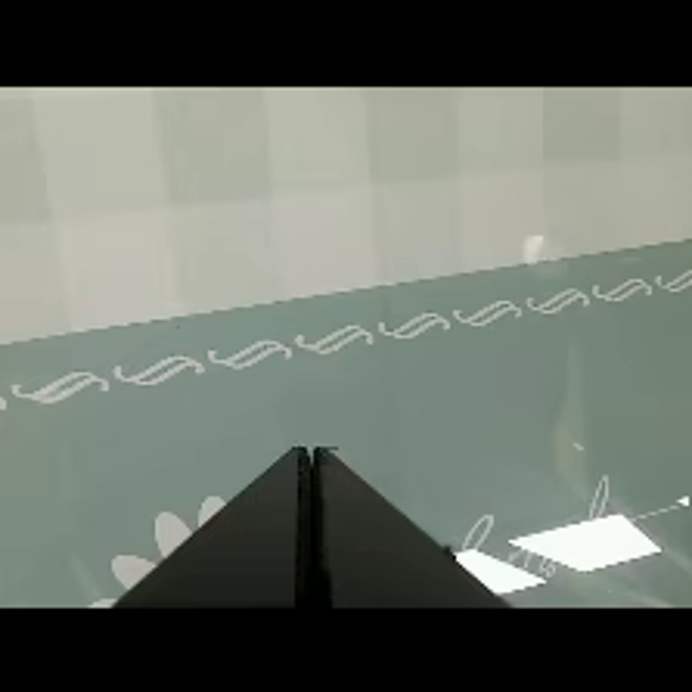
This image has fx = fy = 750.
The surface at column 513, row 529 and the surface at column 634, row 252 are 13.9 cm apart.
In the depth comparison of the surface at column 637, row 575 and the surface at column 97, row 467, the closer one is the surface at column 97, row 467.
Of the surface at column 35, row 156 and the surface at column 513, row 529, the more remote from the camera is the surface at column 513, row 529.
